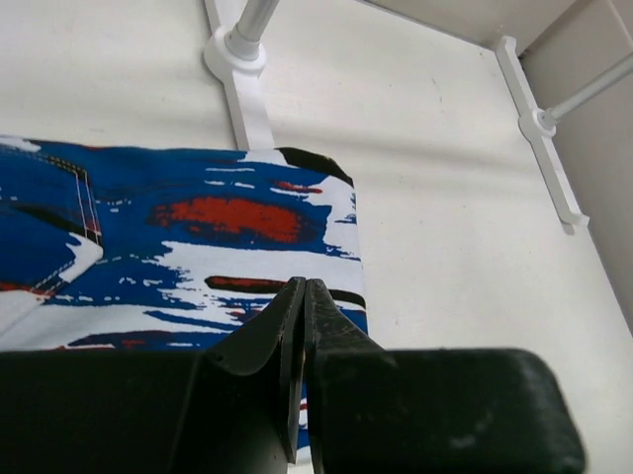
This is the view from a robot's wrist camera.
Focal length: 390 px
[INFO] camera range to point (x=174, y=73) (meters): 0.36
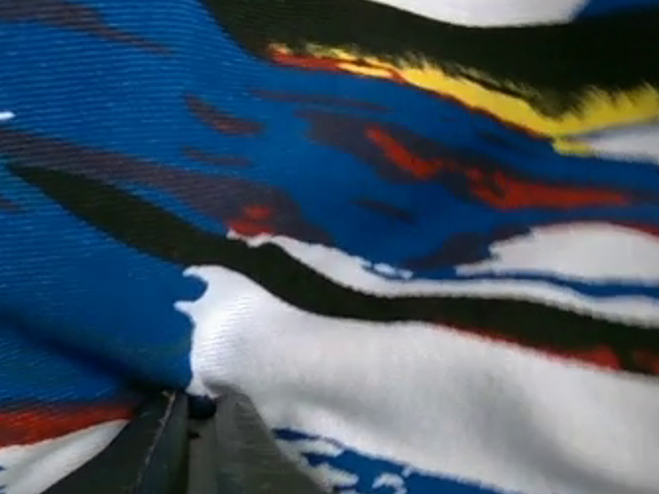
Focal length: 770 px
[INFO] camera range to point (x=616, y=233) (meters): 0.17
